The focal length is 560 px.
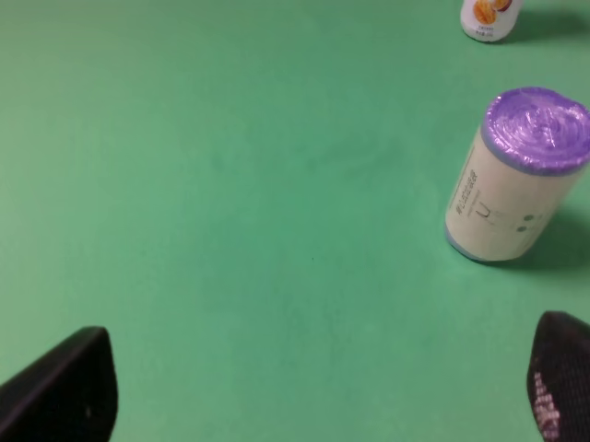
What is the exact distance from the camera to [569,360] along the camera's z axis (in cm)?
9.6

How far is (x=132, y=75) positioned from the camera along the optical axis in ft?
1.526

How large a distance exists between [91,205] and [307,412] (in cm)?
20.1

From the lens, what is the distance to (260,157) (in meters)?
0.409

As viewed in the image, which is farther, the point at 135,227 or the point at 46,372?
the point at 135,227

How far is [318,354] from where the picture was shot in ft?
1.041

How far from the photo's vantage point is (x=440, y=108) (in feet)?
1.434

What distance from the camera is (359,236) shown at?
367 mm

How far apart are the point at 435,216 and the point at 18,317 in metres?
0.266

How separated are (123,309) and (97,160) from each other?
12.8 centimetres

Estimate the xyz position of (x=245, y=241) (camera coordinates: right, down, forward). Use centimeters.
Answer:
(-3.1, 1.6, 36.5)

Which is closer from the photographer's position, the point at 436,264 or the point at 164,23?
the point at 436,264

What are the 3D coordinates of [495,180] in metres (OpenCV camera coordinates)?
(0.102, -0.019, 0.284)

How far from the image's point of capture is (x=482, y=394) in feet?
0.998

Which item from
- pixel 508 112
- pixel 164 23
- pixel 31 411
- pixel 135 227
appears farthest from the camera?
pixel 164 23

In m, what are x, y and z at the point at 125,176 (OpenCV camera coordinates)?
(-0.119, -0.030, 0.399)

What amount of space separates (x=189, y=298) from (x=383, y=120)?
20.3 centimetres

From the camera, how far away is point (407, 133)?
1.384ft

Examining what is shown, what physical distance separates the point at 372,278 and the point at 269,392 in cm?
9.5

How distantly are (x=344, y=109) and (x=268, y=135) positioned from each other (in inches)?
2.55

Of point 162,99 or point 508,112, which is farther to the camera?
point 162,99

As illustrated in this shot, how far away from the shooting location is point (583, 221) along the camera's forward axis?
0.375 meters

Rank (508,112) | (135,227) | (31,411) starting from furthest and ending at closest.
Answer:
(135,227)
(508,112)
(31,411)
